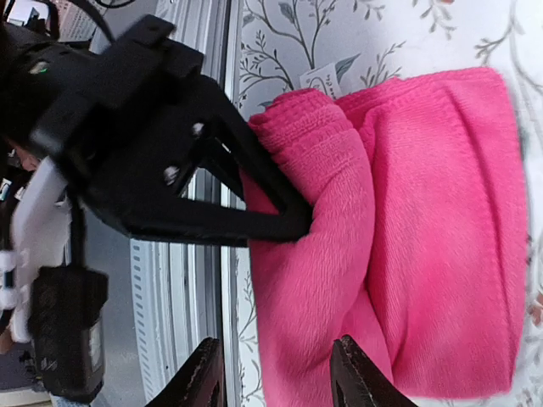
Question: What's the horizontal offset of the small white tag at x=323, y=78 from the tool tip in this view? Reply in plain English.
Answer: 3.0 centimetres to the right, more or less.

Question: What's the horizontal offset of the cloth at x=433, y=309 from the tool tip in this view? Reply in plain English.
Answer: 7.0 centimetres to the right, roughly.

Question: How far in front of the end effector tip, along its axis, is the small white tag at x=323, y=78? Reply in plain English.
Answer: Roughly 11.4 centimetres.

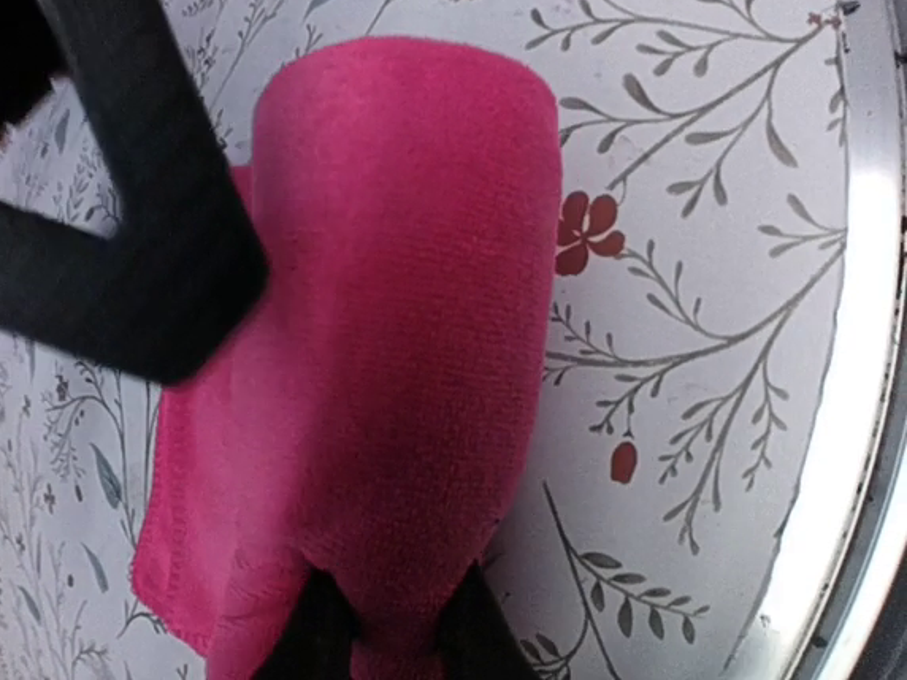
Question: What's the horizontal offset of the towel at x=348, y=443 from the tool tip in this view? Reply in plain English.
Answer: 0.7 centimetres to the left, more or less.

